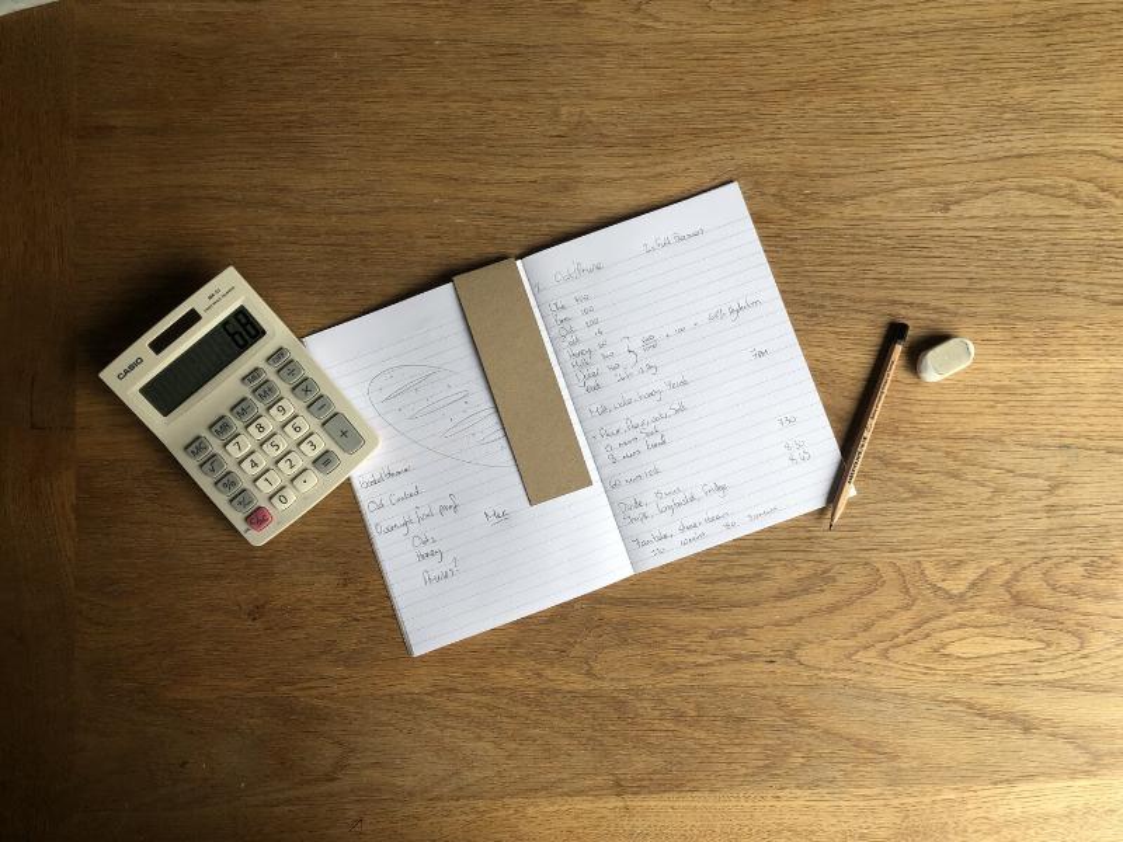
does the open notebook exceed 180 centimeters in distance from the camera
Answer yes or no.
no

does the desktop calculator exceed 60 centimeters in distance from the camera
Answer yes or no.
yes

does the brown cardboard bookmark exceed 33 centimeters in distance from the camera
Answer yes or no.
yes

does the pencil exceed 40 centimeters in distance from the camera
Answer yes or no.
yes

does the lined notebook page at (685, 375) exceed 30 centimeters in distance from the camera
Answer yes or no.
yes

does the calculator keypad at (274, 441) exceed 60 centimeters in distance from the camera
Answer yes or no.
yes

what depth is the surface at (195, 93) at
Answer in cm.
~76.9 centimeters

